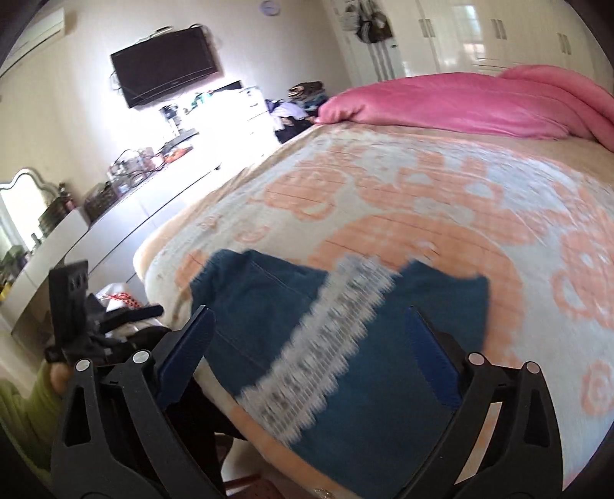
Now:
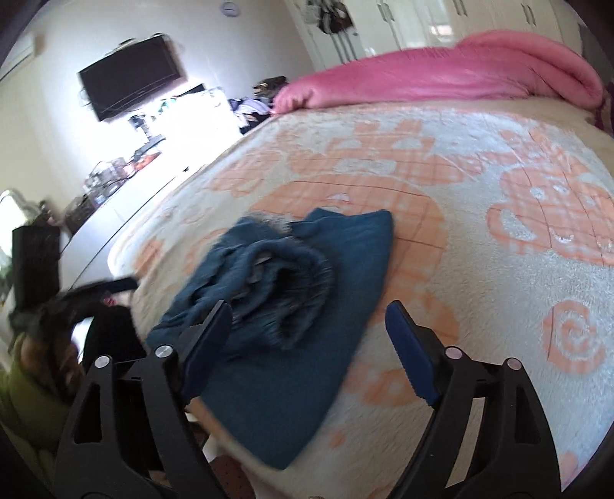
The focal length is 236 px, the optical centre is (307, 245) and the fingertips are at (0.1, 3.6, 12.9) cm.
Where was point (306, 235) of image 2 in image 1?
[411, 292]
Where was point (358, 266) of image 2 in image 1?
[461, 328]
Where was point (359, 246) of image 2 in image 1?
[462, 308]
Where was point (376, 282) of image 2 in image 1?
[475, 345]
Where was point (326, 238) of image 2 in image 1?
[432, 298]
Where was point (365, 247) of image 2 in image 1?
[467, 310]
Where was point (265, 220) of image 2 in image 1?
[367, 269]
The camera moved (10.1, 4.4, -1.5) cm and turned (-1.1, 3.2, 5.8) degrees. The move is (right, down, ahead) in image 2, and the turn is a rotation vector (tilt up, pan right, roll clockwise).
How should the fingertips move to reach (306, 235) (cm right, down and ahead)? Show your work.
Same point in image 1: (411, 292)
Lens distortion: too large to triangulate
Estimated depth ≈ 24.8 cm
Right of the camera = (x - centre x) · depth / focal length = (306 - 307) · 24.8 / 236 = -0.1 cm
Down from the camera = (y - centre y) · depth / focal length = (235 - 245) · 24.8 / 236 = -1.1 cm
Offset = (right, down, depth) - fingertips = (-0.1, -1.1, 24.8) - (0.1, 3.6, 12.9) = (-0.2, -4.7, 11.9) cm
Between the fingers? no
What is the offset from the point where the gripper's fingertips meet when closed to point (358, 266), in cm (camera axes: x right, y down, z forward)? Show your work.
Same point in image 1: (461, 328)
Lens distortion: too large to triangulate
Estimated depth ≈ 19.6 cm
Right of the camera = (x - centre x) · depth / focal length = (358 - 307) · 19.6 / 236 = 4.2 cm
Down from the camera = (y - centre y) · depth / focal length = (266 - 245) · 19.6 / 236 = 1.7 cm
Offset = (right, down, depth) - fingertips = (4.2, 1.7, 19.6) - (0.1, 3.6, 12.9) = (4.1, -1.9, 6.7) cm
Between the fingers? no
